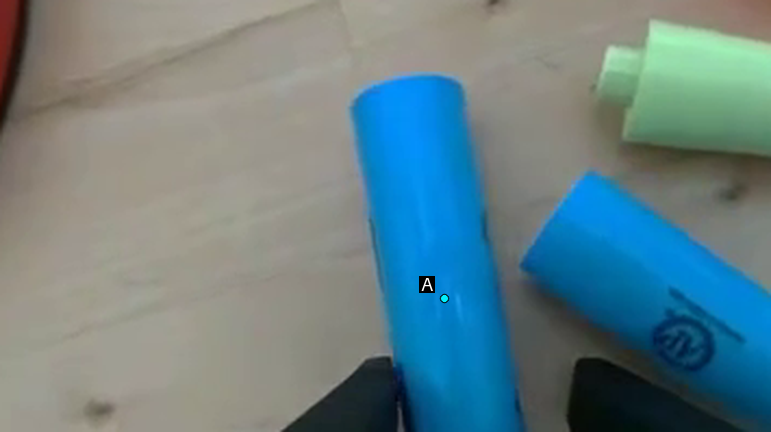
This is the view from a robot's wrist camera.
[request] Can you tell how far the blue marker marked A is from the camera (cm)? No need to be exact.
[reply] About 10 centimeters.
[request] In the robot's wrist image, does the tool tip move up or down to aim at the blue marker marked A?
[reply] Up, in the image.
